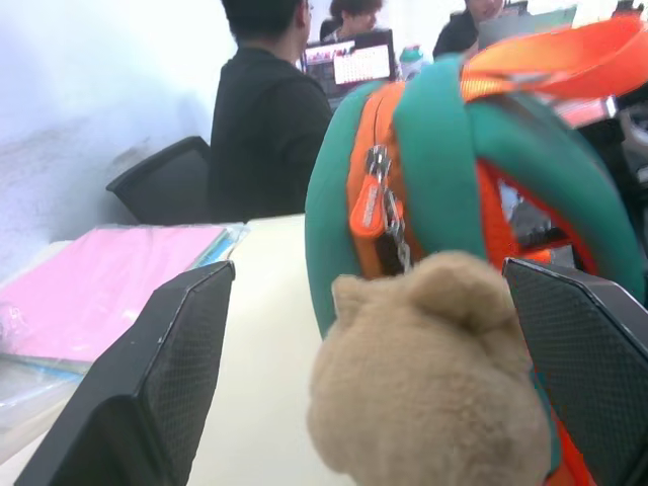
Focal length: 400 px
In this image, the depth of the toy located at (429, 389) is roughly 9.9 cm.
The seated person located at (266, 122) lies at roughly 81.7 cm from the camera.
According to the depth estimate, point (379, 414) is 10.2 cm from the camera.
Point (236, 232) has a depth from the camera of 65.7 cm.
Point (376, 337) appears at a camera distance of 11.2 cm.
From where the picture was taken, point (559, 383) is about 8.2 cm away.
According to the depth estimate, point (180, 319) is 7.0 cm from the camera.
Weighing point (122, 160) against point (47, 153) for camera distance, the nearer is point (47, 153).
